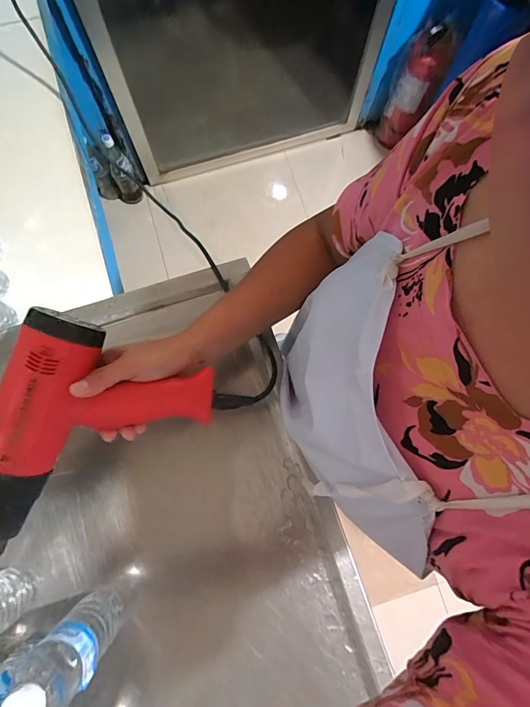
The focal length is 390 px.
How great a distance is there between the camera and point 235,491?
1.712 ft

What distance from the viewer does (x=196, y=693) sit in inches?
18.75

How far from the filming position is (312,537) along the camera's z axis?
50.6 centimetres

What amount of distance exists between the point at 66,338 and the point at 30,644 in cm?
38.2

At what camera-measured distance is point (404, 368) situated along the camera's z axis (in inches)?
10.32

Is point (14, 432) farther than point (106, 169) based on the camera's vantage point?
No

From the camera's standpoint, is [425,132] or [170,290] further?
[170,290]

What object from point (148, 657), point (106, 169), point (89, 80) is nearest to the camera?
point (148, 657)

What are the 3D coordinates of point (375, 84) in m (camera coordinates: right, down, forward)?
(0.419, -1.016, 1.472)

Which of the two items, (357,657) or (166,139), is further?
(166,139)

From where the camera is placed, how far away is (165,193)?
5.168 ft

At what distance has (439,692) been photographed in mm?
189

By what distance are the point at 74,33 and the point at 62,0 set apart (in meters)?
0.075

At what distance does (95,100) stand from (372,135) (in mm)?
1137

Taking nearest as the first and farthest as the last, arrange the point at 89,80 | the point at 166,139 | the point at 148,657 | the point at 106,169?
1. the point at 148,657
2. the point at 89,80
3. the point at 106,169
4. the point at 166,139

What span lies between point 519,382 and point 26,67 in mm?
877

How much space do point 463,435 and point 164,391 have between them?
10.83 inches

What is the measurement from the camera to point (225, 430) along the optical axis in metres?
0.542

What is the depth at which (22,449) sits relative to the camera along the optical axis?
0.352m

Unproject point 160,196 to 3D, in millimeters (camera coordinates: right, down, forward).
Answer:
(-424, -635, 1581)

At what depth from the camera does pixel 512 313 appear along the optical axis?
20.5 centimetres

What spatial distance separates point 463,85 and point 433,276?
0.126m

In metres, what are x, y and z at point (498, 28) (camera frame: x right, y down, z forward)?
(0.650, -0.904, 1.085)
